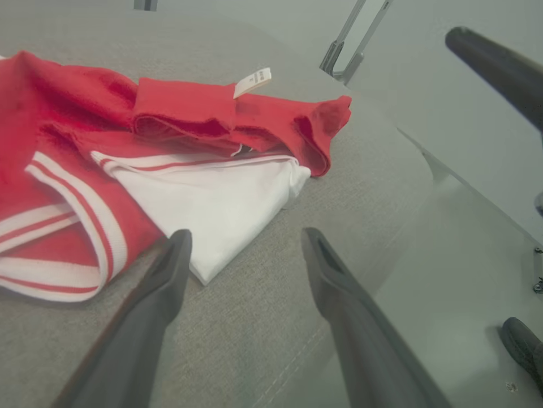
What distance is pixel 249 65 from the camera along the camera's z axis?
1.349ft

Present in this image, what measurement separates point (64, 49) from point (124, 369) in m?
0.288

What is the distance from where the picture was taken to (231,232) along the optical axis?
0.180 m

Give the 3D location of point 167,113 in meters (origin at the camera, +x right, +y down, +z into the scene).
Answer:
(-0.062, -0.054, 0.164)

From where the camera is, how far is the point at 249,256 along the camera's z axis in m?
0.197

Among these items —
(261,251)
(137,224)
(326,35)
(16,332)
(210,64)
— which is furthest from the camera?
(326,35)

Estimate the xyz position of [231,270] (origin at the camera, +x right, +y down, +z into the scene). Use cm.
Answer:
(-2.7, 4.4, 18.2)

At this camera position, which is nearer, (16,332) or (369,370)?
(369,370)

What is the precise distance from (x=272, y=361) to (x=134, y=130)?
0.166 metres

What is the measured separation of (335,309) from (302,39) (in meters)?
1.358

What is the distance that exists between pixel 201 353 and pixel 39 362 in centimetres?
7.4

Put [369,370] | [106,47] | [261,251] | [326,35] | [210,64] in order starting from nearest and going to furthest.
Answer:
[369,370] → [261,251] → [106,47] → [210,64] → [326,35]

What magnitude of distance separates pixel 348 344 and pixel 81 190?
141 mm

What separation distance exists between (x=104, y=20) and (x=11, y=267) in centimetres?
31.5

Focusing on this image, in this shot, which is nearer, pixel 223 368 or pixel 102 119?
pixel 223 368

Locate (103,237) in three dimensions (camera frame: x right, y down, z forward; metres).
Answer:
(-0.081, 0.016, 0.127)

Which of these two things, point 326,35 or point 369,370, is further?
point 326,35

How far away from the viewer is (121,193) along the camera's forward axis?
150 mm

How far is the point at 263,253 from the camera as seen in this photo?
205 millimetres

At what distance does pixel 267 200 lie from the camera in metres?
0.208

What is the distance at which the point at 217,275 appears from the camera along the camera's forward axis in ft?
0.572

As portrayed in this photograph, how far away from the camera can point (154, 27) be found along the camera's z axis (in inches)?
13.93

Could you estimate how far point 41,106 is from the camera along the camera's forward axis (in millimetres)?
157
